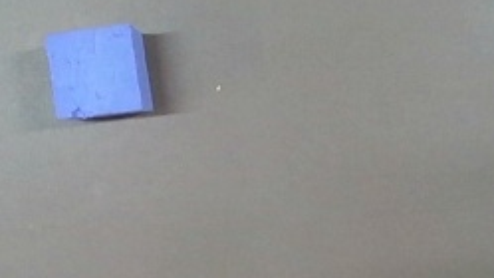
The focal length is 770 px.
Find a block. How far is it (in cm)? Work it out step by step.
Pixel: (100, 72)
Edge pixels: (52, 79), (146, 66)
Span in pixels = √((146 - 52)² + (79 - 66)²) = 95 px
True span ≈ 6.6 cm
Depth = focal length · true span / span in pixels = 770 · 6.6 / 95 = 53.5 cm
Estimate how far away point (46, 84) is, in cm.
59.3
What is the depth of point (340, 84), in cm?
58.8
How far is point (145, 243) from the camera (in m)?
0.613
